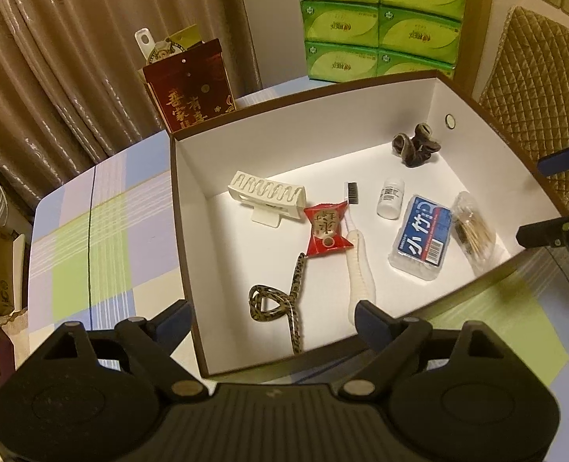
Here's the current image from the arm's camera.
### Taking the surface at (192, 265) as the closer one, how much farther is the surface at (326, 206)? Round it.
Around 11 cm deeper.

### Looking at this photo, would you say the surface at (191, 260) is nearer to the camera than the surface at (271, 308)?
yes

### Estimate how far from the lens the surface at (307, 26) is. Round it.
I'd say 42 cm.

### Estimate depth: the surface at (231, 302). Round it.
It's roughly 30 cm from the lens.

